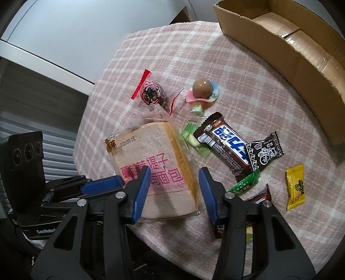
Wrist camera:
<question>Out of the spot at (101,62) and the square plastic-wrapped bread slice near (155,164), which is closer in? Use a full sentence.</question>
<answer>Measured from the camera, the closer of the spot at (101,62) and the square plastic-wrapped bread slice near (155,164) is the square plastic-wrapped bread slice near (155,164).</answer>
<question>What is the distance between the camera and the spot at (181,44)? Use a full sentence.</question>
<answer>In camera coordinates, the spot at (181,44) has a depth of 0.206 m.</answer>
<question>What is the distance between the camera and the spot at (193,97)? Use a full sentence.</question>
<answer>From the lens, the spot at (193,97) is about 0.165 m away.</answer>
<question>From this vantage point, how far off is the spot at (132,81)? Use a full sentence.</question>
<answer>From the lens, the spot at (132,81) is about 0.247 m away.</answer>
